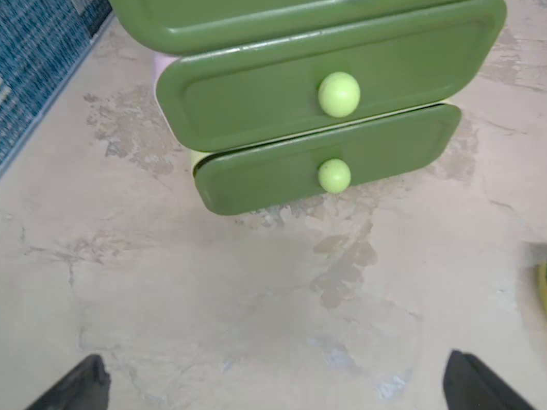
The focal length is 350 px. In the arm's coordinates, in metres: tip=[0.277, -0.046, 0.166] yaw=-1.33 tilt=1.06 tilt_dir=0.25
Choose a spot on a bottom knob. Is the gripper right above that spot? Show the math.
Bottom knob: pixel (335, 176)
Going straight down, the gripper lands at: (288, 403)
Gap right in the picture ≈ 0.036 m
Gap up in the picture ≈ 0.131 m
Picture right, in the arm's axes = (cos(yaw), sin(yaw)) = (cos(-1.33), sin(-1.33)) = (0.238, -0.971)
Picture up, in the arm's axes = (-sin(yaw), cos(yaw)) = (0.971, 0.238)
Move = gap right × picture right + gap up × picture up = 0.036 × (0.238, -0.971) + 0.131 × (0.971, 0.238) = (0.136, -0.004) m
Target = tip + move = (0.277, -0.046) + (0.136, -0.004) = (0.413, -0.050) m
Distance to move = √(0.136² + (-0.004)²) = 0.136 m
Lined up (within 0.02 m)? 0.136 ≥ 0.02, so no
